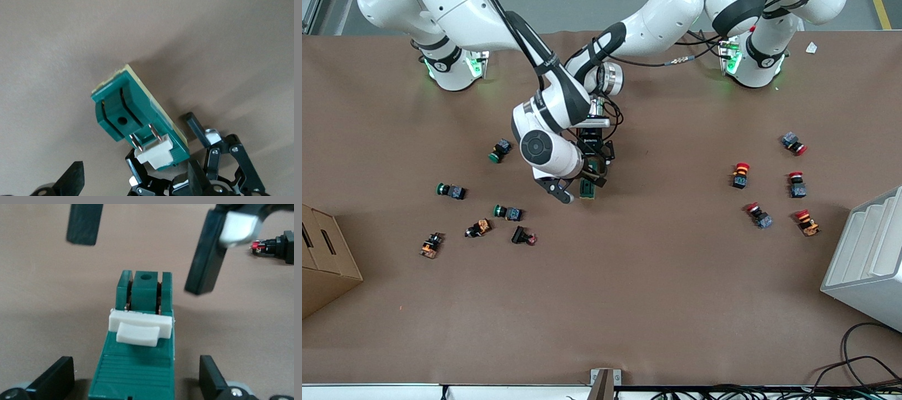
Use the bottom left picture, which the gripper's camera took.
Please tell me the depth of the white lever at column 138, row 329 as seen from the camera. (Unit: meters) about 0.126 meters
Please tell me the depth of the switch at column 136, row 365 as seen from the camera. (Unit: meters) about 0.120 meters
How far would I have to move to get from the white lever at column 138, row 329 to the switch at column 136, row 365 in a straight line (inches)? about 0.8 inches
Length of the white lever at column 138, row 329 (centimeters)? about 3.7 centimeters
